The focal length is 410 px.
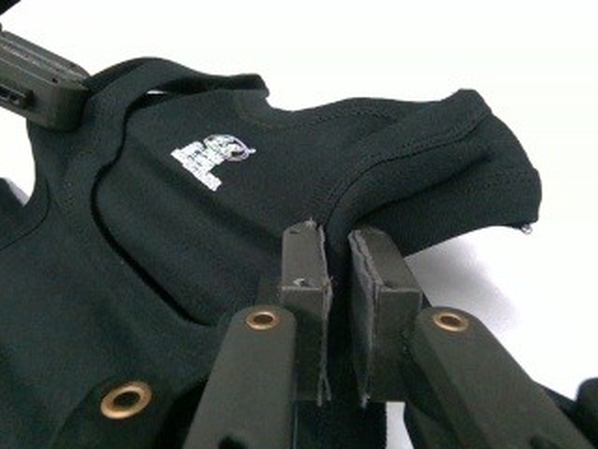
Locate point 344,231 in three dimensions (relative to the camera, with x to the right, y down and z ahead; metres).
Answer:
(0.011, 0.002, 0.095)

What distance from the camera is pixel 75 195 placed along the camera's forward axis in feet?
0.560

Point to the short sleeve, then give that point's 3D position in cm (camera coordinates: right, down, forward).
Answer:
(456,176), at (3.8, -1.2, 10.0)

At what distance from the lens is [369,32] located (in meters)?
0.258

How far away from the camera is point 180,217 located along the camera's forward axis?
140mm

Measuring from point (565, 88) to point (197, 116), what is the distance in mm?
180

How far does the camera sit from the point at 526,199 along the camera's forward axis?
97mm

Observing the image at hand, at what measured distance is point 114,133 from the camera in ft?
0.566

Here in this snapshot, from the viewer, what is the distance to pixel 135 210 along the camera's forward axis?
0.160 metres

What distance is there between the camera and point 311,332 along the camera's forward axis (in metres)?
0.075

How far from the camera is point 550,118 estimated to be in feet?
0.648

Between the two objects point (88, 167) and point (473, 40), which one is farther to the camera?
point (473, 40)

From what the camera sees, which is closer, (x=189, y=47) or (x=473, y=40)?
(x=473, y=40)

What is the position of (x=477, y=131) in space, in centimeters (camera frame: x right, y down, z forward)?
(4.4, -2.3, 10.1)

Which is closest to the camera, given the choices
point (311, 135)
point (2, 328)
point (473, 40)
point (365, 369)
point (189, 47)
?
point (365, 369)

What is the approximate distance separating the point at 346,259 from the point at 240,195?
0.134ft

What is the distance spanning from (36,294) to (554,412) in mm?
215

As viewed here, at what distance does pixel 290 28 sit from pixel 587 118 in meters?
0.185
